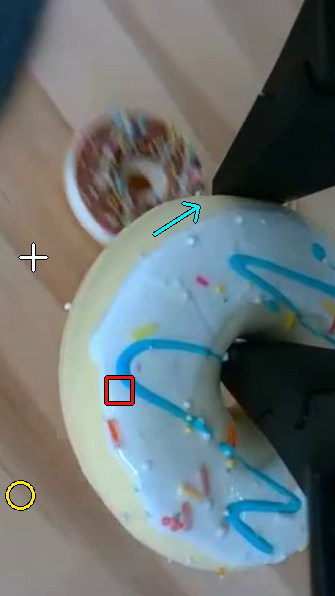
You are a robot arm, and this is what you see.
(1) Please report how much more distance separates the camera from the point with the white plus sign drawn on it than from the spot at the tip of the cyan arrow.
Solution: 48 mm.
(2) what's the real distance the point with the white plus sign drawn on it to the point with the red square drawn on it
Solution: 78 mm.
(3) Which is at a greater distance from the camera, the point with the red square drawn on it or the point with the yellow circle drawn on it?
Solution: The point with the yellow circle drawn on it.
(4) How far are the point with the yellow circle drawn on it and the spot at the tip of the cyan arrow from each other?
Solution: 98 mm.
